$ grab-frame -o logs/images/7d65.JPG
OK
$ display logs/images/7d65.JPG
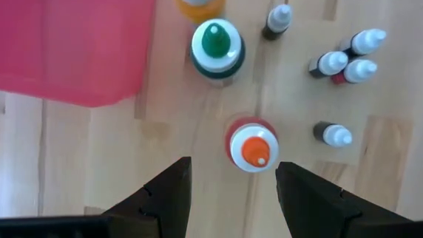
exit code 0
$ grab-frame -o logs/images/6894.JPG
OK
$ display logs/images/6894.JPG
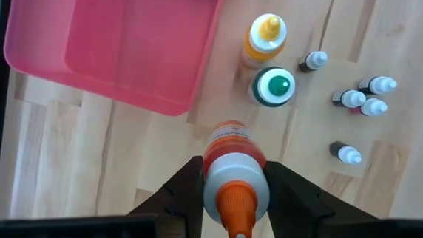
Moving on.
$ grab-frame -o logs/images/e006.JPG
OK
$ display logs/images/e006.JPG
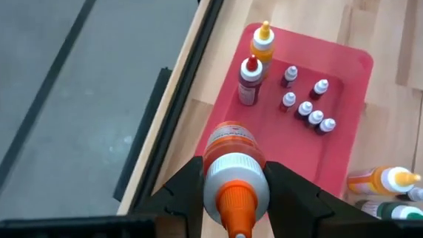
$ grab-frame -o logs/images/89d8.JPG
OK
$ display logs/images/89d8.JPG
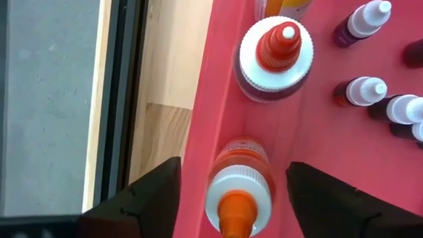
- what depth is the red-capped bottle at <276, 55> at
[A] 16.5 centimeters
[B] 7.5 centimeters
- B
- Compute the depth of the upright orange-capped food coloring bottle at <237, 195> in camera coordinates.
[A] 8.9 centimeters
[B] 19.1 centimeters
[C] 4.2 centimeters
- A
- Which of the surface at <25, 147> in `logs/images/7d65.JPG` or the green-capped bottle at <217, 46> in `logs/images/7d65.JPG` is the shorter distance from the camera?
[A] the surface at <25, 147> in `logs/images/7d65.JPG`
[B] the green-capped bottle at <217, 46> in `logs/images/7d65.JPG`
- B
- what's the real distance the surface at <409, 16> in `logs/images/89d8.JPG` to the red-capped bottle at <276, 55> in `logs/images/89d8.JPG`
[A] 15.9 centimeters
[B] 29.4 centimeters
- A
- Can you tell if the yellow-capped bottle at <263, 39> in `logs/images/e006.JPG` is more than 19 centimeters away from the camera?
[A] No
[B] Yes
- B
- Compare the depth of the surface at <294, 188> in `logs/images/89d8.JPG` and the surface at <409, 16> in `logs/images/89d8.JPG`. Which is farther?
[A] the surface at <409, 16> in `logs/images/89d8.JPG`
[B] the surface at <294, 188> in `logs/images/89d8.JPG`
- A
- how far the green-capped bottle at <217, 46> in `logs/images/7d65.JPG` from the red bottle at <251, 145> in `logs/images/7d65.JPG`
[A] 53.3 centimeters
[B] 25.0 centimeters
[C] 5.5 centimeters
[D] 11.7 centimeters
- C
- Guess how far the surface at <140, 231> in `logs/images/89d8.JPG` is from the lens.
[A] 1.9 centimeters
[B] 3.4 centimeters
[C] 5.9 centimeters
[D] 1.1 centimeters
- C
